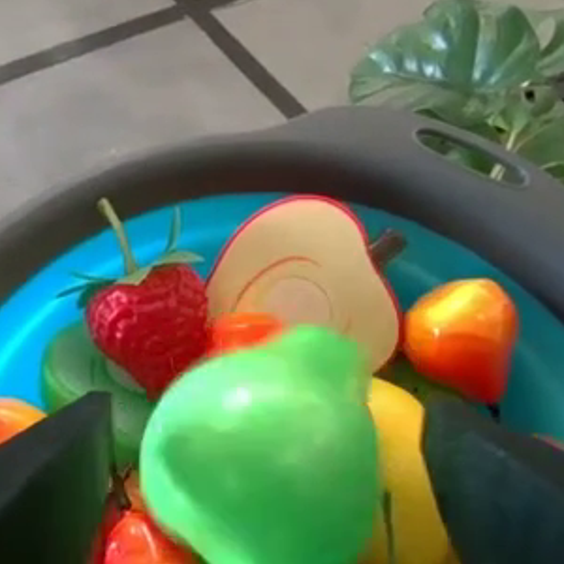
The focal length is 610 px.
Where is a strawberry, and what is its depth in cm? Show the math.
Location: (145, 307)
Endpoints: (85, 307), (203, 286)
Size in the image = sqrt((203 - 85)^2 + (307 - 286)^2) = 120 px
True size: about 3.0 cm
Distance = focal length * true size / size in the image = 610 * 3.0 / 120 = 15.2 cm
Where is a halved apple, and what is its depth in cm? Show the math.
Location: (296, 273)
Endpoints: (227, 244), (394, 297)
Size in the image = sqrt((394 - 227)^2 + (297 - 244)^2) = 175 px
True size: about 4.8 cm
Distance = focal length * true size / size in the image = 610 * 4.8 / 175 = 16.7 cm
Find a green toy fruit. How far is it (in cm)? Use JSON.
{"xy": [284, 491], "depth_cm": 9.9}
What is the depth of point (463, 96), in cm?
22.4
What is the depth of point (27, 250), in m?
0.156
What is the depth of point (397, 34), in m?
0.258
